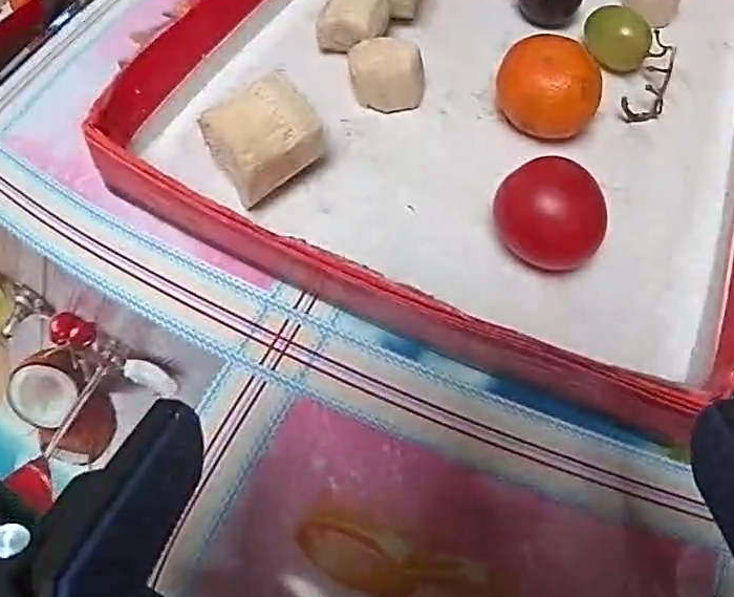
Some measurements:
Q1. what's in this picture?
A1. a shallow red-sided box with a white bottom holds some round fruit and pale chunks, on a colorful patterned tablecloth with dark gripper fingers at the edges.

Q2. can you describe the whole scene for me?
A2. a red-edged box with a white base sits on a tablecloth printed with stripes, pink panels and a coconut picture. inside are pale beige chunks on the left, and a red round item, an orange fruit, a green round one and a bit of brown stem on the right. two dark gripper fingers poke in from the lower left and right edges.

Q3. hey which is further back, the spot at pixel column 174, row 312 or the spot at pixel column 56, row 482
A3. The spot at pixel column 174, row 312.

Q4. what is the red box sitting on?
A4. it's sitting on a colorful printed tablecloth.

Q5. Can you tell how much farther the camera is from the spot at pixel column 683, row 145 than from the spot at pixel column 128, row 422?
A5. 1.8 in.

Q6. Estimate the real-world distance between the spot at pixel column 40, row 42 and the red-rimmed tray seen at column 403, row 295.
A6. 7.7 in.

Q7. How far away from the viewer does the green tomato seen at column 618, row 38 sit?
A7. 8.4 in.

